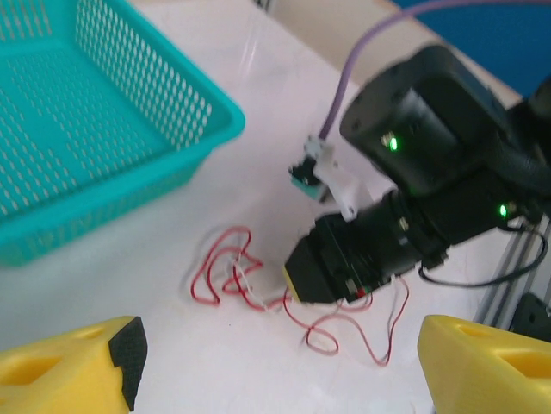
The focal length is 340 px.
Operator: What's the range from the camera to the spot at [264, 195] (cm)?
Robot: ~41.9 centimetres
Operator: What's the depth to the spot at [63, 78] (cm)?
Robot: ~41.7 centimetres
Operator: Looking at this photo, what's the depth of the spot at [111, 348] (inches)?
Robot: ~3.1 inches
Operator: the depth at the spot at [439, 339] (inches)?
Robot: ~3.3 inches
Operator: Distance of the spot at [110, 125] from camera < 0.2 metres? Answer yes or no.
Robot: No
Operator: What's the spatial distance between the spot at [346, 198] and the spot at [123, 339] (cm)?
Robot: ~22.0 centimetres
